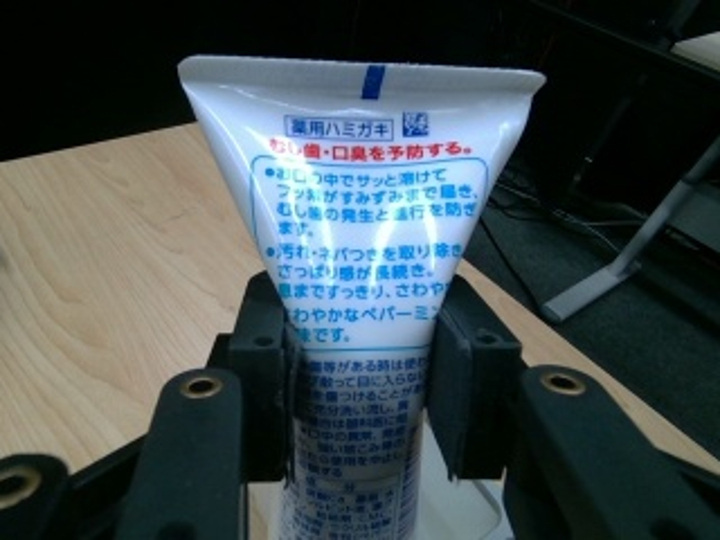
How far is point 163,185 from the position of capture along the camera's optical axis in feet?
1.64

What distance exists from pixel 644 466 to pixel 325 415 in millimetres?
48

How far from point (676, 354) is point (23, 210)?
5.645 feet

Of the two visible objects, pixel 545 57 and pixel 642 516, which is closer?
pixel 642 516

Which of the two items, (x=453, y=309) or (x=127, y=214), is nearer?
(x=453, y=309)

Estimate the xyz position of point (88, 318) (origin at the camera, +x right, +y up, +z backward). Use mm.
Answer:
(-212, -38, -364)

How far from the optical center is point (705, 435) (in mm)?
1359

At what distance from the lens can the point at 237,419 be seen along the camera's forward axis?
61mm

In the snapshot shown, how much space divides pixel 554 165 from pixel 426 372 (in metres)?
2.19

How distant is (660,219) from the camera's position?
154.9cm

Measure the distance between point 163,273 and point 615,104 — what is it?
1.87 m

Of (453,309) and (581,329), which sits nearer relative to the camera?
(453,309)

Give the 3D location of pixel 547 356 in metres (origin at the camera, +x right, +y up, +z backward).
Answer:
(0.166, -0.077, -0.452)

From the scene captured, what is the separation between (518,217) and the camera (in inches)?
75.04

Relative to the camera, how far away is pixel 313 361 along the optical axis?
0.09 m

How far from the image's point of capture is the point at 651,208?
78.85 inches

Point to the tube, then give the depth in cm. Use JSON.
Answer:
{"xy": [367, 226], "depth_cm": 8.3}

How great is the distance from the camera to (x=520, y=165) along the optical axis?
2.14 meters
